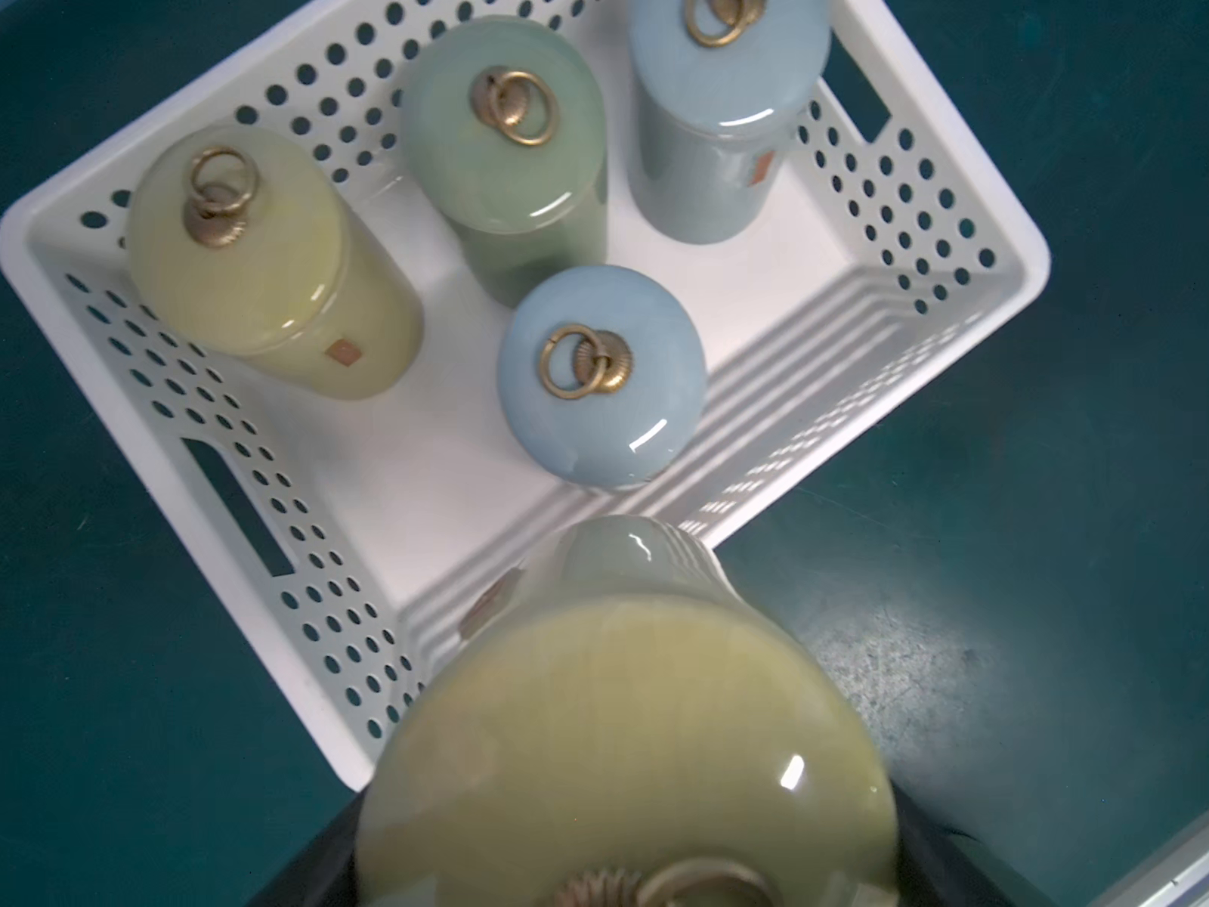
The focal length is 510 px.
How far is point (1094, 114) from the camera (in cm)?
29.2
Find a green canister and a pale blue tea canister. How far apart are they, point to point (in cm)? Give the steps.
Green canister: pixel (502, 134), depth ≈ 18.4 cm
Pale blue tea canister: pixel (602, 360), depth ≈ 17.8 cm
Difference in the image plane ≈ 8.7 cm
Depth difference = 18.4 − 17.8 = 0.6 cm
Total distance = √(difference in the image plane² + depth difference²) = √(8.7² + 0.6²) = 8.7 cm
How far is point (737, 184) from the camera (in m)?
0.226
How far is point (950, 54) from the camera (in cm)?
28.9
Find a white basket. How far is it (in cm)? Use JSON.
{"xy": [401, 499], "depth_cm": 27.0}
